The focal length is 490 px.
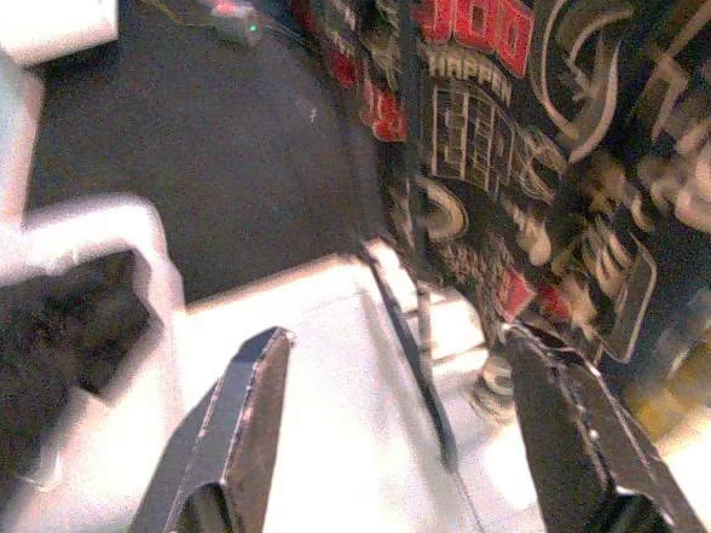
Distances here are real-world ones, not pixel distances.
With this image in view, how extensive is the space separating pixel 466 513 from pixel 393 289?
471 mm

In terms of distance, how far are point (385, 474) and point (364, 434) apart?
7.8 centimetres

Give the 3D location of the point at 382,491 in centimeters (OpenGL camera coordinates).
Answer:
(4.6, -38.7, -83.2)

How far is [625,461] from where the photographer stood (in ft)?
0.226

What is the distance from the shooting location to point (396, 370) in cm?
94.0

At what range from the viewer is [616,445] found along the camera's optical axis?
0.233 ft

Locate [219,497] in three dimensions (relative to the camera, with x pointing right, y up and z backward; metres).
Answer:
(-0.019, -0.033, -0.069)

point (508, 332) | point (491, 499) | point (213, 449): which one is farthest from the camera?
point (491, 499)

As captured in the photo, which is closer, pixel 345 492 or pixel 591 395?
pixel 591 395

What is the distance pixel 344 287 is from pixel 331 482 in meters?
0.402

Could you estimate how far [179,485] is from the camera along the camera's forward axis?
0.067 meters

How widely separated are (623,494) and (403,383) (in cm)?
88.0

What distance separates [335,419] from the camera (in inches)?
35.68

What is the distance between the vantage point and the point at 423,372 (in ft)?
3.052

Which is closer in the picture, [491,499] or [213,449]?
[213,449]

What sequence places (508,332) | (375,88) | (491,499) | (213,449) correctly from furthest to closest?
(491,499) > (375,88) > (508,332) > (213,449)

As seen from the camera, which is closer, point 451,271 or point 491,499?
point 451,271

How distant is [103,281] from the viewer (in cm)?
68.7

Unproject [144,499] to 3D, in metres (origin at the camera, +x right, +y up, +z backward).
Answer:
(-0.029, -0.032, -0.067)

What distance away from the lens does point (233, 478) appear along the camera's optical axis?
7.1 centimetres

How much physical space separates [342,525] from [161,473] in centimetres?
84.7

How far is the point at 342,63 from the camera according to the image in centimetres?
51.9

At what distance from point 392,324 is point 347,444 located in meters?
0.257
